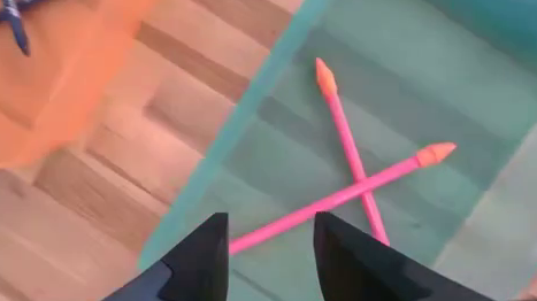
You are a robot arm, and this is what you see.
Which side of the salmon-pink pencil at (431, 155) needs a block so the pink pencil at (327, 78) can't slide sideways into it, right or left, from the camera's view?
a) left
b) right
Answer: a
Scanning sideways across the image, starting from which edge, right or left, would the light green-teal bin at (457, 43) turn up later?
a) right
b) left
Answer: b
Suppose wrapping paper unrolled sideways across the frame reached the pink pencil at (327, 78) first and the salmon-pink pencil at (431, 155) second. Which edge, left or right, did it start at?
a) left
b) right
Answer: a
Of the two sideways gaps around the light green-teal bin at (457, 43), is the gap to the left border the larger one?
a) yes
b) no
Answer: a
